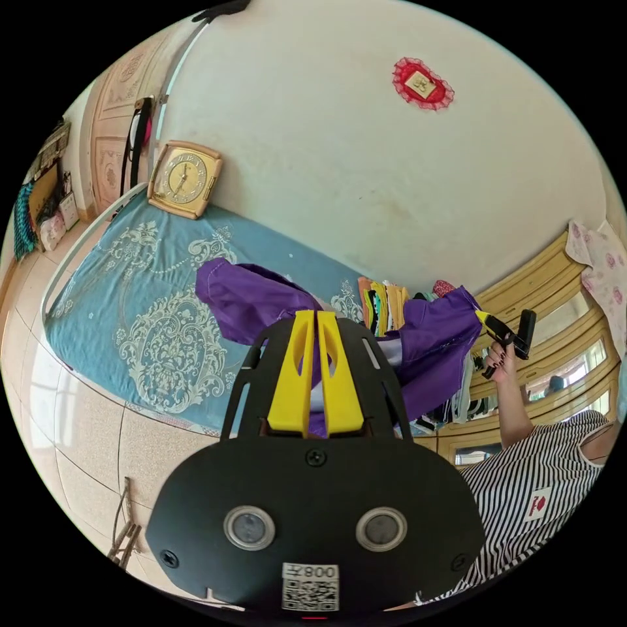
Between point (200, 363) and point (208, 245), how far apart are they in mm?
472

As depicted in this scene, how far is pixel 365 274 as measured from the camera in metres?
1.091

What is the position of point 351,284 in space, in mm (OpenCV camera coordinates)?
(200, -184, 995)

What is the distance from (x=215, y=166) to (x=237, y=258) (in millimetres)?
420

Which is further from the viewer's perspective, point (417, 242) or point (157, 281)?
point (417, 242)

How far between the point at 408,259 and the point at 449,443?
4.374 ft

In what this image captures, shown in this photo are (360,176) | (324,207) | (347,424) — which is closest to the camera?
(347,424)

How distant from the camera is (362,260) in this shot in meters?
1.003

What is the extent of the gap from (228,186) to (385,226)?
77.7 centimetres

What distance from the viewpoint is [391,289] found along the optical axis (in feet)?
2.721

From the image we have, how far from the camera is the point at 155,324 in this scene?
44.2cm

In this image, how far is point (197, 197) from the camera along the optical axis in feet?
1.975

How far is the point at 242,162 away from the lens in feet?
1.860

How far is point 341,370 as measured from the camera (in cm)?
8.1

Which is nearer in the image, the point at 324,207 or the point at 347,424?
the point at 347,424

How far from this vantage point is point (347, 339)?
0.098 m

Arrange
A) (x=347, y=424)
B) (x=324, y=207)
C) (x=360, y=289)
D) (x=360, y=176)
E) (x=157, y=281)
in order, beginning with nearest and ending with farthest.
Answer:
(x=347, y=424)
(x=157, y=281)
(x=360, y=176)
(x=324, y=207)
(x=360, y=289)

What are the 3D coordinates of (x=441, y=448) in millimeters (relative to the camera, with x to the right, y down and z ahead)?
(931, 969, 951)

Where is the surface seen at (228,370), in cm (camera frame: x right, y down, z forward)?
(-26.8, 16.2, 51.1)

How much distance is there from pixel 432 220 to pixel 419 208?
0.099 m

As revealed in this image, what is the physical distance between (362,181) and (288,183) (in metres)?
0.318

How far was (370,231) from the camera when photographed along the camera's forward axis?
83.9cm
